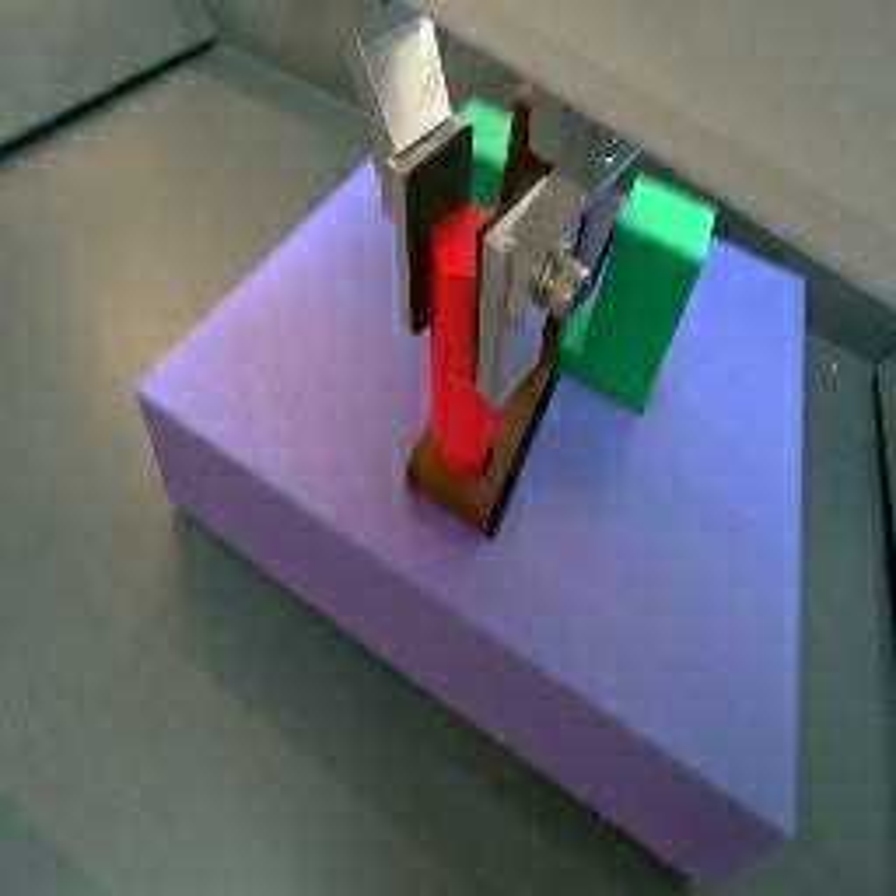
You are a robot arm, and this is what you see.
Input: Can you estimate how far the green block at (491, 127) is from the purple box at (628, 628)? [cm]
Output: Approx. 14.7 centimeters.
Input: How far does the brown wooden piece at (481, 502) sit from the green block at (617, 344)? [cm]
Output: Approx. 7.9 centimeters.
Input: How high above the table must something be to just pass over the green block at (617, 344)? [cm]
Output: Approx. 10.8 centimeters.
